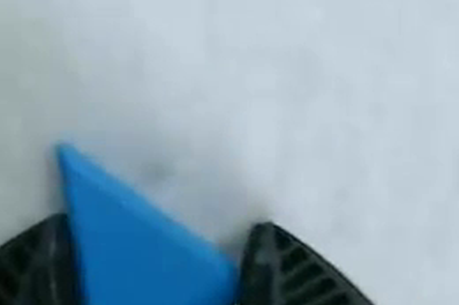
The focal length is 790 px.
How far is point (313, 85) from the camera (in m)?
0.116
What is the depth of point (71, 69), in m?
0.116
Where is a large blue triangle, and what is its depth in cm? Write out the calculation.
Pixel: (159, 288)
Endpoints: (82, 303), (236, 280)
Size in the image = √((236 - 82)² + (303 - 280)²) = 156 px
Physical size ≈ 2.3 cm
Depth = focal length · physical size / size in the image = 790 · 2.3 / 156 = 11.6 cm
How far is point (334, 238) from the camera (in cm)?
12.4
